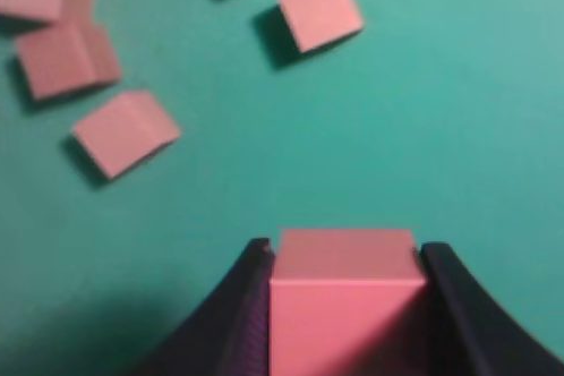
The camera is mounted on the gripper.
**depth of the pinkish-red cube at (x=66, y=58)
(in meters)**
I'd estimate 0.251 metres.

**Please tell me the depth of the outer cube at (x=128, y=127) as seen from the camera. (in meters)**
Around 0.252 metres.

**Tell me if the outer cube at (x=128, y=127) is wider than 0.018 metres. Write 1 for yes and 0 for no.**
1

**Taking depth into account, what's the distance between the pinkish-red cube at (x=66, y=58) and the outer cube at (x=128, y=127)? (in meters)**
Estimated: 0.041 metres.

